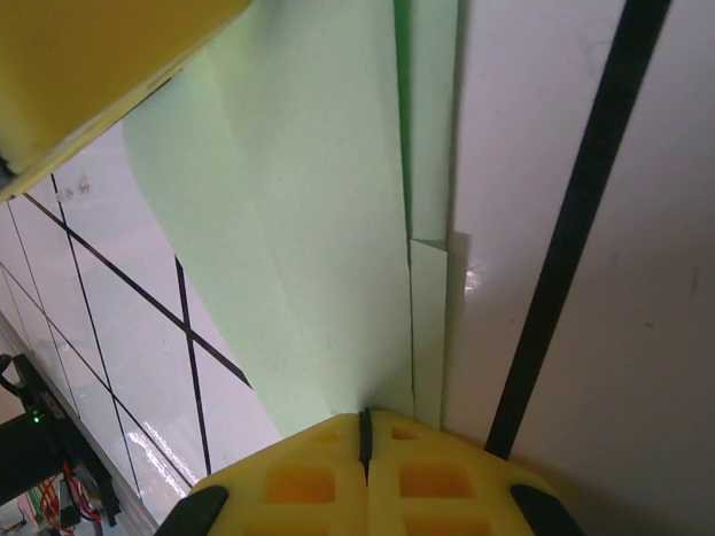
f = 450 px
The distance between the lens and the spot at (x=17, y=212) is 0.254 m.
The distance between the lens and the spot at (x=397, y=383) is 0.084 m.
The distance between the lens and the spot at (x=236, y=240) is 0.104 m.
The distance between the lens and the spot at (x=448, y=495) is 0.071 m.
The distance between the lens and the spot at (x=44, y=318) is 0.314 m.
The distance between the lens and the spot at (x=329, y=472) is 0.070 m.
